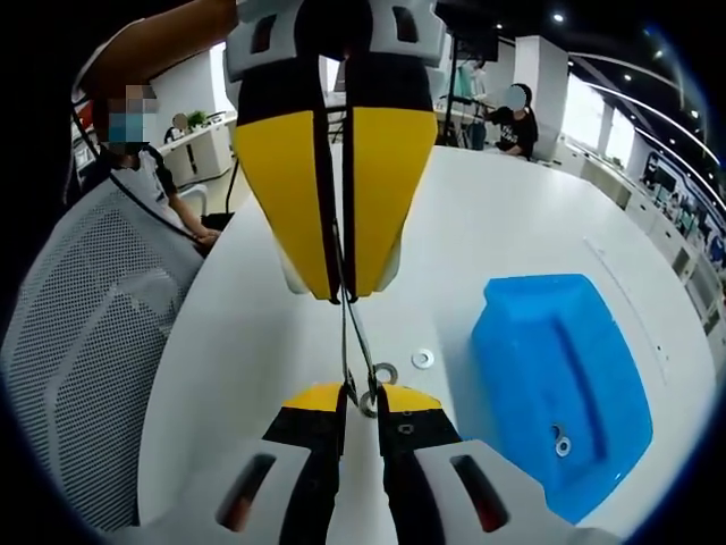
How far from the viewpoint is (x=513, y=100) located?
122.9 cm

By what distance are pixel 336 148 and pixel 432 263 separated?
46.0cm

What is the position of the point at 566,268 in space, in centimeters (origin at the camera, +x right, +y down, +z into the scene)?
(25.9, -1.2, 23.0)

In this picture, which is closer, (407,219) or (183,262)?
(183,262)

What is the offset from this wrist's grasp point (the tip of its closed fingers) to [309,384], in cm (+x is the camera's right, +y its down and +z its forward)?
(-4.2, 1.0, 2.2)

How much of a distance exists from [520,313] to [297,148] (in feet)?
0.629

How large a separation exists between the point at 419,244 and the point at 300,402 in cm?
20.9

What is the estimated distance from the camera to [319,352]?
165 mm

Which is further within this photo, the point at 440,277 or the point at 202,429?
the point at 440,277

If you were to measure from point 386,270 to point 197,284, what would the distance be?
0.787ft

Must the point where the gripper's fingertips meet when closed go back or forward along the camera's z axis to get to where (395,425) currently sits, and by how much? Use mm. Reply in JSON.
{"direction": "back", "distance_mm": 57}

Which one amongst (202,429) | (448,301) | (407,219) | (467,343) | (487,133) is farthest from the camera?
(487,133)

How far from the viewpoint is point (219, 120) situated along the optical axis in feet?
9.212

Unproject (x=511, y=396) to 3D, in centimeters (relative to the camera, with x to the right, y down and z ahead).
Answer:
(8.5, 7.0, 10.9)

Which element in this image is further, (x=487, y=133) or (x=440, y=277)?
(x=487, y=133)

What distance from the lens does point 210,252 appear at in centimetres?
24.9

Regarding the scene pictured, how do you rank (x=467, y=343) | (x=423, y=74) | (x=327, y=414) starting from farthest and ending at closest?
(x=467, y=343), (x=327, y=414), (x=423, y=74)

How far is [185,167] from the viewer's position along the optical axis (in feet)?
7.956

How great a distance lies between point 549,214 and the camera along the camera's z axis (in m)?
0.334

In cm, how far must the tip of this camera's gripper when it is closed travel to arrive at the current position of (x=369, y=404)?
2.2

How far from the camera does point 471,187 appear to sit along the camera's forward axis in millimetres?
378

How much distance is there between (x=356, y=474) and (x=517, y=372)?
0.354 feet

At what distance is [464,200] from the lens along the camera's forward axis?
1.112ft

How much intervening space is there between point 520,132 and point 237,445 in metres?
2.269

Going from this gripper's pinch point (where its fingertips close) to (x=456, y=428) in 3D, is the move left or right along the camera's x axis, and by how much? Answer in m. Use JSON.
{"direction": "right", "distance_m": 0.054}

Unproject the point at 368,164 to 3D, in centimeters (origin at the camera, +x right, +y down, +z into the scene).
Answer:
(0.0, -2.4, 4.8)

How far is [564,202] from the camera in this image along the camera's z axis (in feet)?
1.274
